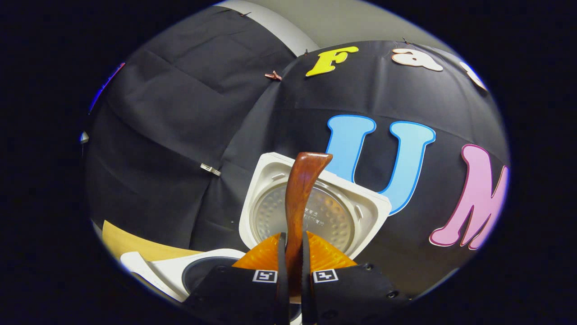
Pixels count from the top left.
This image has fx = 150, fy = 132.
How far is the spot at <209, 157> beyond the spot at <182, 209> as seen from the camera? Tell me briefly.
=> I'd say 10.4 centimetres.
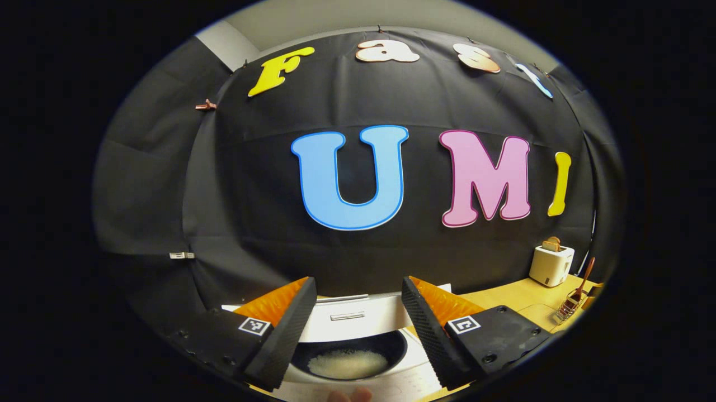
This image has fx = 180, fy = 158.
How far is the spot at <240, 280> beyond the spot at <486, 179> as seen from the camera? Tell me briefly.
=> I'd say 11.8 centimetres.
